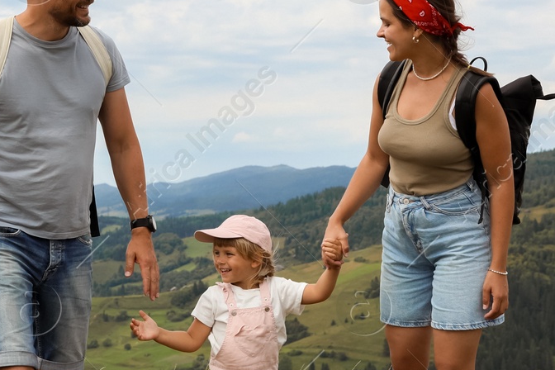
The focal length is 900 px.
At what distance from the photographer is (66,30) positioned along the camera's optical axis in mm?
4008

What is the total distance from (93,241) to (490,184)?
1860 mm

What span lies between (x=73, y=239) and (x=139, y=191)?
480mm

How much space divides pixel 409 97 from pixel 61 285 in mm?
1790

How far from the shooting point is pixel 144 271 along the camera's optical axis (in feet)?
13.8

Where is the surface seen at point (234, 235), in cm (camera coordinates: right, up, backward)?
(-19, -22, -395)

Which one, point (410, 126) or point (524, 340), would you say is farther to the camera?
point (524, 340)

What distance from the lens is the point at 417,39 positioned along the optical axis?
389 cm

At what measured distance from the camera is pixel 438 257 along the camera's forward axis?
160 inches

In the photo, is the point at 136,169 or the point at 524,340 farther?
the point at 524,340

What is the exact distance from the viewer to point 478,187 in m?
4.01

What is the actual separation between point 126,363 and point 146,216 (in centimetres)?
5736

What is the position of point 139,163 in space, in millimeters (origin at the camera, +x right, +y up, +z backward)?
(-695, 111, -4495)

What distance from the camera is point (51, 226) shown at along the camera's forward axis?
12.9 feet

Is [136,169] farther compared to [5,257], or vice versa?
[136,169]

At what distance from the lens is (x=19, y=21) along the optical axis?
3953mm

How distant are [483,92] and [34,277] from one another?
6.88 feet

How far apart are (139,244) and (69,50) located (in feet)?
3.17

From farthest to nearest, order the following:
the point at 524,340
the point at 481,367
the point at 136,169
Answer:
the point at 524,340 > the point at 481,367 > the point at 136,169

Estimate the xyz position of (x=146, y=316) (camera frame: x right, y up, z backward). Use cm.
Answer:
(-55, -55, -379)

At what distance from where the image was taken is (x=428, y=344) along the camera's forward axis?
166 inches

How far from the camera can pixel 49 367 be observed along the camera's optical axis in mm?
4088

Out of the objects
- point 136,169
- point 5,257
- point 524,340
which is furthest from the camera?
point 524,340
